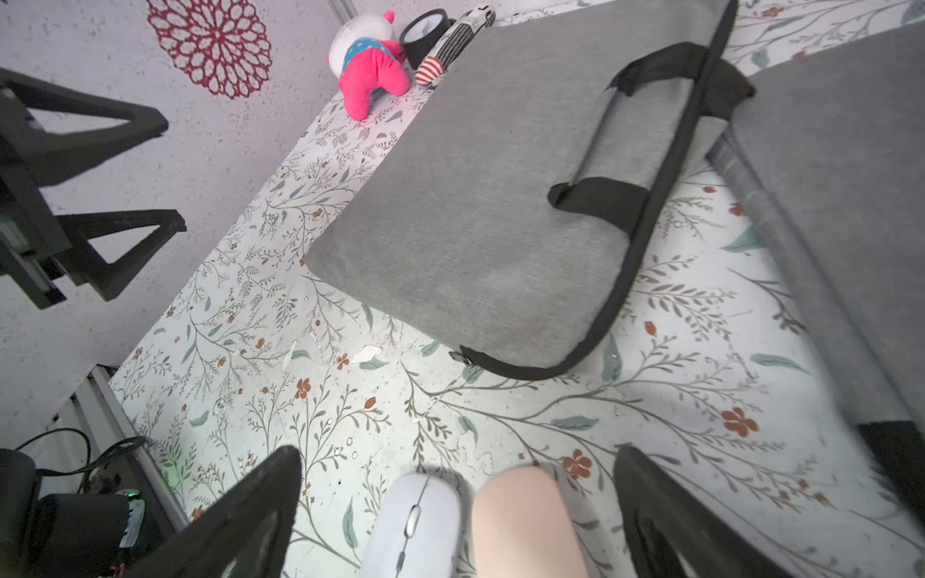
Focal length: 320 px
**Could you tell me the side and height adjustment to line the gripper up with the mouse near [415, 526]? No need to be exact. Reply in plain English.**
The offset is 0.03 meters to the left and 0.12 meters down.

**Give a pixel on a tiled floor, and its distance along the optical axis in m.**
I don't see the tiled floor anywhere in the frame.

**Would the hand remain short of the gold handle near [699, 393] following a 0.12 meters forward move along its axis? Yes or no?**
I can't tell, because I don't see any gold handle.

